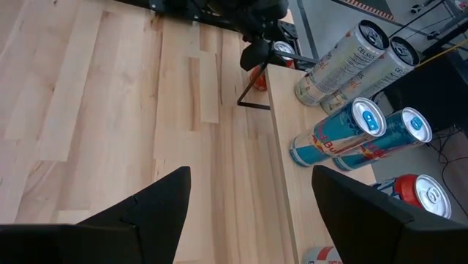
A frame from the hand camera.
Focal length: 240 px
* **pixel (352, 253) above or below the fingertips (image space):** below
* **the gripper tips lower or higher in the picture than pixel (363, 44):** lower
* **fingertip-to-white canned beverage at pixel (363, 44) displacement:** 16.9 centimeters to the right, 5.7 centimeters up and 24.9 centimeters forward
